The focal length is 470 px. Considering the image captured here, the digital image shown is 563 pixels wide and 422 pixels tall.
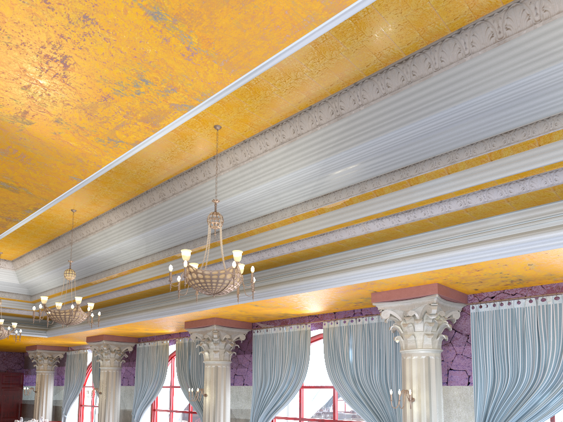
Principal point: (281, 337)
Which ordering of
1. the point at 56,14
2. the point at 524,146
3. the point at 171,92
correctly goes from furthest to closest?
the point at 524,146, the point at 171,92, the point at 56,14

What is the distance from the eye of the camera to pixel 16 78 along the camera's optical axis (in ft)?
7.32

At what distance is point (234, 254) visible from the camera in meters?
5.21

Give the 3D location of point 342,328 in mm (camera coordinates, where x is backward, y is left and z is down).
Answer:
(-8661, -1117, -169)

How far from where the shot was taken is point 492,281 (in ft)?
20.8

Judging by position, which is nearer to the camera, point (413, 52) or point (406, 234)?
point (413, 52)

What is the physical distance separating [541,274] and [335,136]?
10.2 feet

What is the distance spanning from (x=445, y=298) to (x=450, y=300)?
0.17 m

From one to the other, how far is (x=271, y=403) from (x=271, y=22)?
818 centimetres

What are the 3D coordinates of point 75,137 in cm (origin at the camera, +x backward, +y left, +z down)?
(-275, 120, -117)

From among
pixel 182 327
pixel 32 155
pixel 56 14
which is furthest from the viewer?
pixel 182 327

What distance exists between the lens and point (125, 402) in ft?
45.6

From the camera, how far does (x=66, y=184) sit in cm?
339

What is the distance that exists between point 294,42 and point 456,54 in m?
2.99

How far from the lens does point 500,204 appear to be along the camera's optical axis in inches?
202

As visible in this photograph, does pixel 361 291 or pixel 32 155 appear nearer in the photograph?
pixel 32 155

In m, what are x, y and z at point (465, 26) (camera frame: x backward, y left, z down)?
(-4.09, -1.60, -2.70)

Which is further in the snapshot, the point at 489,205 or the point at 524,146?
the point at 489,205

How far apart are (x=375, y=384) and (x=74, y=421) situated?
12702 mm

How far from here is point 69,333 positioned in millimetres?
12738

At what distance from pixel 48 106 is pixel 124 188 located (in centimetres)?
532

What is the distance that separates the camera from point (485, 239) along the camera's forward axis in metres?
5.38

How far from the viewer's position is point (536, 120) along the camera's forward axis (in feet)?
14.3
